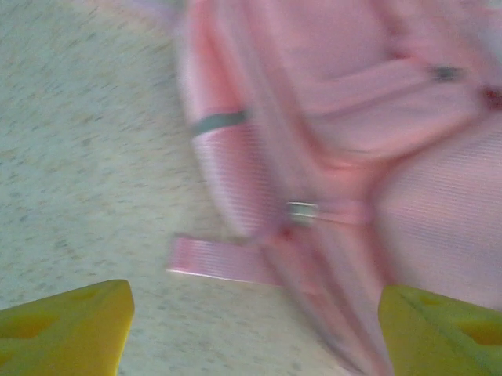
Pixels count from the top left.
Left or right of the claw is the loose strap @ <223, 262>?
Left.

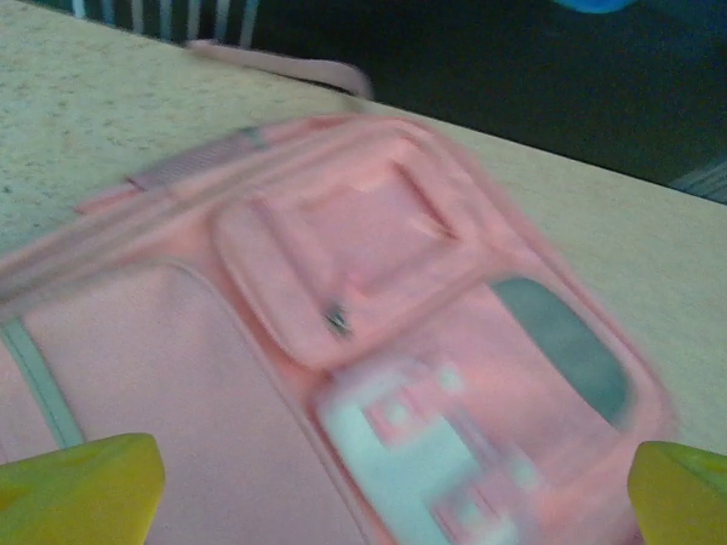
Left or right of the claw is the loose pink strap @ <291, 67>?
Left.

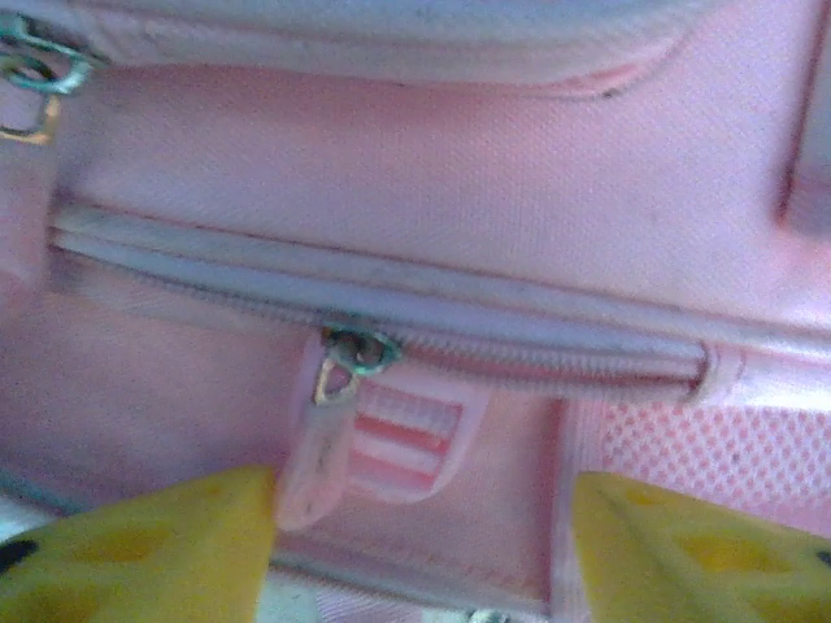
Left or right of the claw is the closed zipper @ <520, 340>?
Right.

